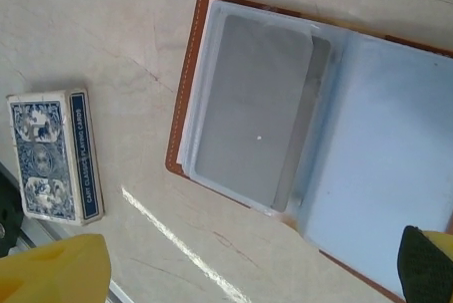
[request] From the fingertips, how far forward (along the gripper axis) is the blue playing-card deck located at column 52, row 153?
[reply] Around 0.152 m.
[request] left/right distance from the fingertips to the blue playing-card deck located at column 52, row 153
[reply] 0.134 m to the left.
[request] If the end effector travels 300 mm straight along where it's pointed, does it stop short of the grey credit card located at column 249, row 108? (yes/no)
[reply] No.
